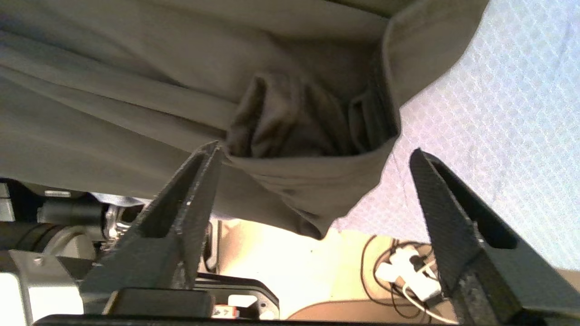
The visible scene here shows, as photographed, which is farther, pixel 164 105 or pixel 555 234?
pixel 555 234

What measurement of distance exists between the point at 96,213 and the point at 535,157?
0.695 metres

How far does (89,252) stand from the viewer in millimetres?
503

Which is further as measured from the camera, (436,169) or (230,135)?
(230,135)

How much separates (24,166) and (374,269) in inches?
37.24

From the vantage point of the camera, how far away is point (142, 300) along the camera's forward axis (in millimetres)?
59

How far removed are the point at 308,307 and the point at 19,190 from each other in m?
0.851

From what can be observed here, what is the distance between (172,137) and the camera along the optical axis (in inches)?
6.88

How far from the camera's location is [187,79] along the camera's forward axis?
16.9cm

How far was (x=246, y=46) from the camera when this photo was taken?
0.164m

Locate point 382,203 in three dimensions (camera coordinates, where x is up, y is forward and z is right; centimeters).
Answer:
(-3.2, 23.8, 7.5)

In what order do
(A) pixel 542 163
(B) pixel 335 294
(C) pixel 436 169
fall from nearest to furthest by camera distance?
(C) pixel 436 169, (A) pixel 542 163, (B) pixel 335 294

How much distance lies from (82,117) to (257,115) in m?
0.109

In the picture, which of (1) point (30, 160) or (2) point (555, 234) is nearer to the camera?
(1) point (30, 160)

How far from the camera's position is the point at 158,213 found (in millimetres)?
83

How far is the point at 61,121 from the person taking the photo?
176mm

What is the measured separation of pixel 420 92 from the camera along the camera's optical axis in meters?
0.174

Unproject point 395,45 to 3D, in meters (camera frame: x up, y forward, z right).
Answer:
(0.065, 0.158, 0.057)

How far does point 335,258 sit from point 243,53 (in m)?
0.864

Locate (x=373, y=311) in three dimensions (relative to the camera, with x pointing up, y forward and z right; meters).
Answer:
(-0.508, 1.008, 0.286)

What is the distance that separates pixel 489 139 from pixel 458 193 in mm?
149

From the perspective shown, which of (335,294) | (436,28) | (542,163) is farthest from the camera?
(335,294)

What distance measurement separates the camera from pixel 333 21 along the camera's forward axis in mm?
159
